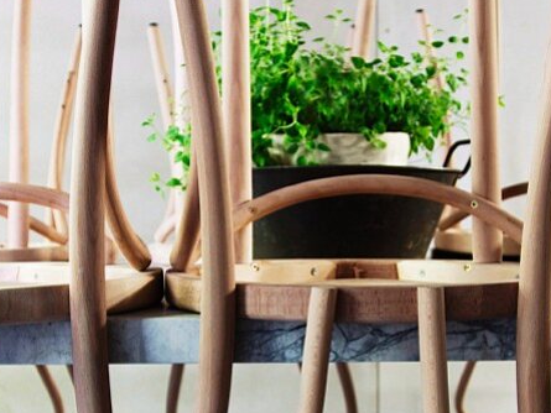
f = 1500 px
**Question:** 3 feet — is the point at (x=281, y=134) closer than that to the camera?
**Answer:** no

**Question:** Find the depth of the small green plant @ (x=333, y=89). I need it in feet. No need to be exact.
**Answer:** Its depth is about 5 feet.

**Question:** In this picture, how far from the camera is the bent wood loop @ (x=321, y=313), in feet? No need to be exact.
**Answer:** Roughly 4 feet.

